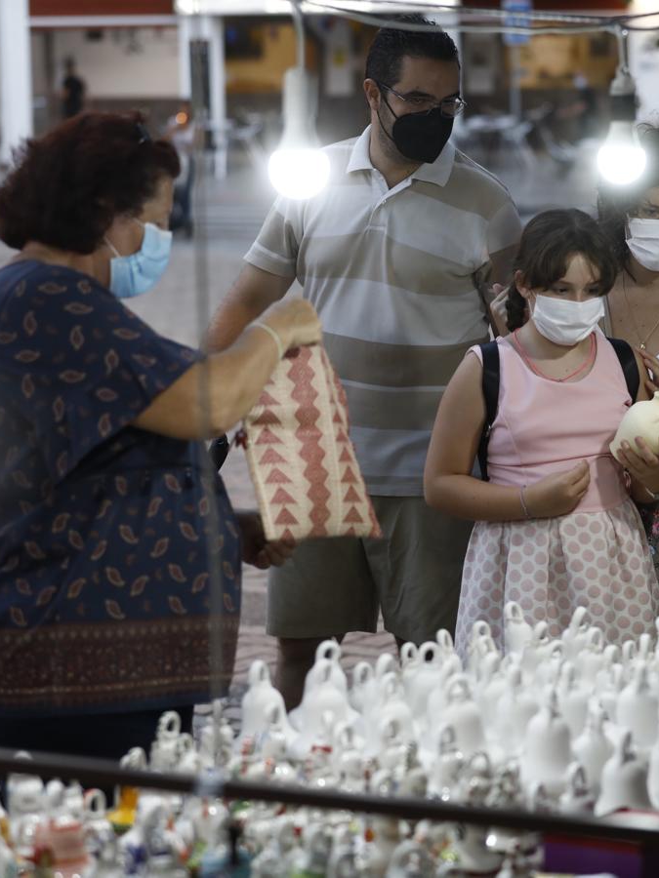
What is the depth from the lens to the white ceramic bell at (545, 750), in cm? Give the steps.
Edges: (551, 693), (536, 787)
Physical size across the view: about 16.1 cm
Apparent size = sqrt((551 - 536)^2 + (787 - 693)^2) = 95 px
Focal length: about 3220 px
Distance = focal length * physical size / apparent size = 3220 * 16.1 / 95 = 545.7 cm
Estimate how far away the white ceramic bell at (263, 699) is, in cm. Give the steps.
Edges: (260, 659), (257, 737)
Physical size across the view: about 14.2 cm
Apparent size = sqrt((260 - 257)^2 + (737 - 659)^2) = 78 px
Distance = focal length * physical size / apparent size = 3220 * 14.2 / 78 = 586.2 cm
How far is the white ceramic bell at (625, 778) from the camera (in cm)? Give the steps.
Edges: (622, 732), (622, 810)
Physical size across the view: about 13.0 cm
Apparent size = 810 - 732 = 78 px
Distance = focal length * physical size / apparent size = 3220 * 13.0 / 78 = 536.7 cm
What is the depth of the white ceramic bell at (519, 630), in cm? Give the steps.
Edges: (515, 601), (515, 653)
Physical size across the view: about 10.6 cm
Apparent size = 653 - 601 = 52 px
Distance = focal length * physical size / apparent size = 3220 * 10.6 / 52 = 656.4 cm
